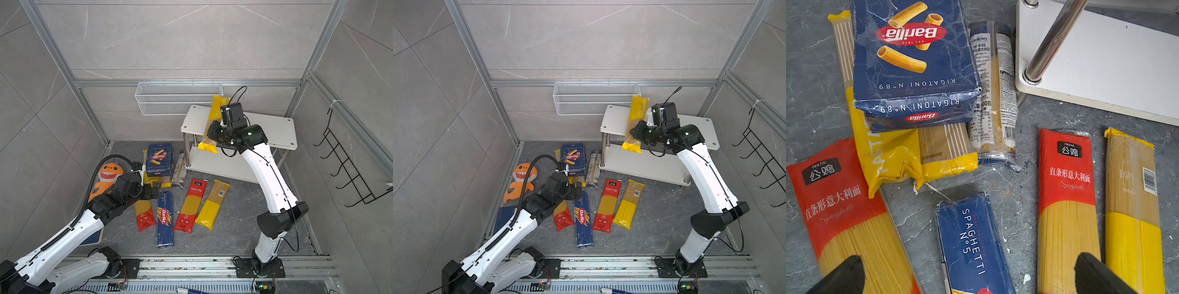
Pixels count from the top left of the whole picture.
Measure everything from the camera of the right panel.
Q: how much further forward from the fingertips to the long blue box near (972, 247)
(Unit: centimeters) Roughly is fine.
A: 11 centimetres
